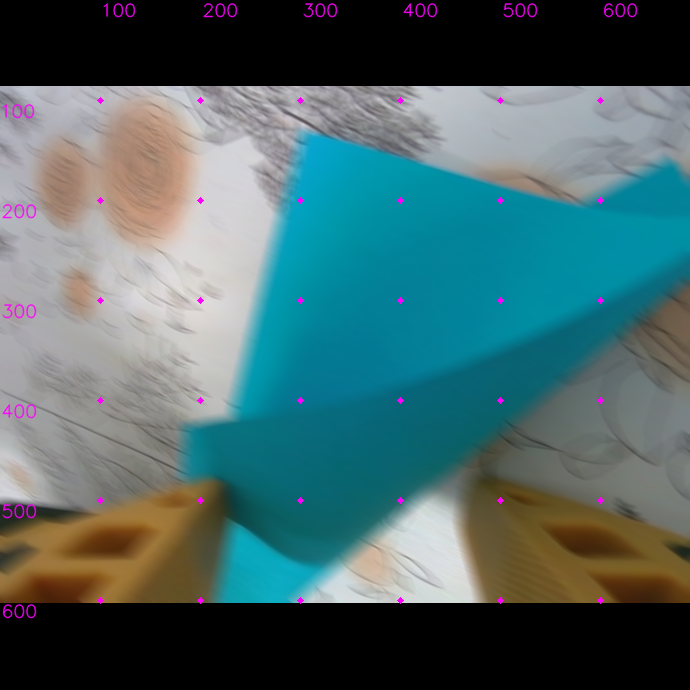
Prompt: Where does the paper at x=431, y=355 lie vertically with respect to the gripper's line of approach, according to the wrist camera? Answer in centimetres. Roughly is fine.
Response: up: 3 centimeters

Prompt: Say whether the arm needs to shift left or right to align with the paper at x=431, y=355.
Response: right

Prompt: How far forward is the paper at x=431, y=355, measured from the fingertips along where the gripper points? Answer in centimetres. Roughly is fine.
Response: 1 centimeter

